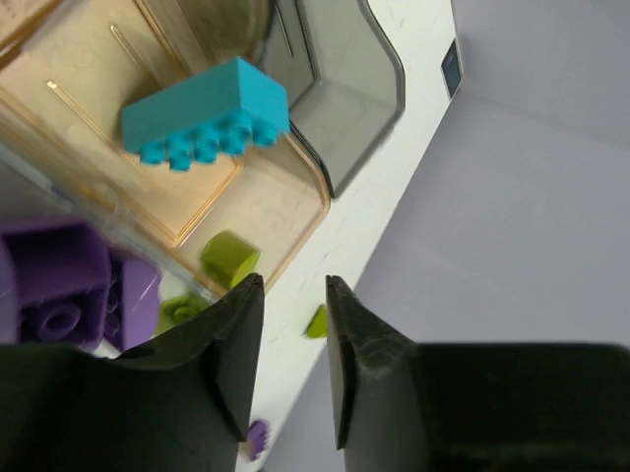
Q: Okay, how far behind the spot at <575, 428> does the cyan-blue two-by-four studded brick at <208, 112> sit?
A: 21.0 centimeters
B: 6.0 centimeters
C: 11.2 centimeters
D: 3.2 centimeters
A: C
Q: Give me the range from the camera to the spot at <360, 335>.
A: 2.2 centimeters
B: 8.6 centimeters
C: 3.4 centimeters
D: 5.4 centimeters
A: B
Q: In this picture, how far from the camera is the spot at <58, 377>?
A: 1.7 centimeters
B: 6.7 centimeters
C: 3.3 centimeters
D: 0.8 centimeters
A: C
